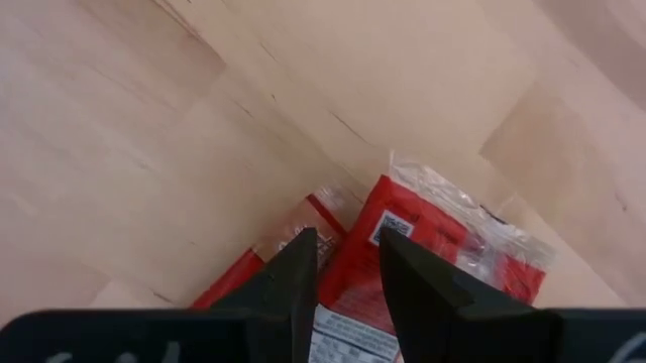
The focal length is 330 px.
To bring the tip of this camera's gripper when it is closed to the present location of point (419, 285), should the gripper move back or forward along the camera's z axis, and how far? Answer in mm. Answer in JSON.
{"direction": "back", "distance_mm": 37}

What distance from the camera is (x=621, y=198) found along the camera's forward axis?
16.2 cm

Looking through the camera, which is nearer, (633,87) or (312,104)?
(312,104)

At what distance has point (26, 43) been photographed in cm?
10.9

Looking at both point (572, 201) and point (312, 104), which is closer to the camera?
point (312, 104)

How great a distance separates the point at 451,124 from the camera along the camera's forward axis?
0.463 feet

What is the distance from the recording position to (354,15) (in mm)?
129

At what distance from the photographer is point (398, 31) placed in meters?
0.132

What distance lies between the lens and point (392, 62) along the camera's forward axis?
5.25 inches

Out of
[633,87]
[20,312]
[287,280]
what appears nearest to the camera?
[287,280]

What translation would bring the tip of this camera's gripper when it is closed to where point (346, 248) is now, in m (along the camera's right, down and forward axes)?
(-0.002, 0.004, 0.002)

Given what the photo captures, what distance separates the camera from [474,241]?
12.2cm

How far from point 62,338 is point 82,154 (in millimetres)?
103

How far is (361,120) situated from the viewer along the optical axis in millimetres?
133

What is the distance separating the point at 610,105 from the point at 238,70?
0.570ft

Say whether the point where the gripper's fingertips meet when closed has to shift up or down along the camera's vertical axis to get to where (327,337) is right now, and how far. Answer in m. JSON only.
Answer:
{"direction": "down", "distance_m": 0.035}

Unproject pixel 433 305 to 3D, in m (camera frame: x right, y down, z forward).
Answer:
(0.023, 0.025, 0.066)

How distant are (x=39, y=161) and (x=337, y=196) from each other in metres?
0.108

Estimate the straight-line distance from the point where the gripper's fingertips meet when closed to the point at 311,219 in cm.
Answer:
1.7

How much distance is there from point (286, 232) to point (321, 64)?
0.219 ft

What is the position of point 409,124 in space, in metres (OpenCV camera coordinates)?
(0.037, -0.025, 0.137)

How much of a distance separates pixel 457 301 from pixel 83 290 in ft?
0.426

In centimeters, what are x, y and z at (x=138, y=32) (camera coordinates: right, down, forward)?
(-6.5, -5.3, 11.5)

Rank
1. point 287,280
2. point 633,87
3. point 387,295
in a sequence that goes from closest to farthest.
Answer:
1. point 287,280
2. point 387,295
3. point 633,87

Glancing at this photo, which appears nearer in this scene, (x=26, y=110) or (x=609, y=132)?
(x=26, y=110)

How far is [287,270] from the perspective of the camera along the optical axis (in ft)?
0.239

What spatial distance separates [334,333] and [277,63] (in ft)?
0.331
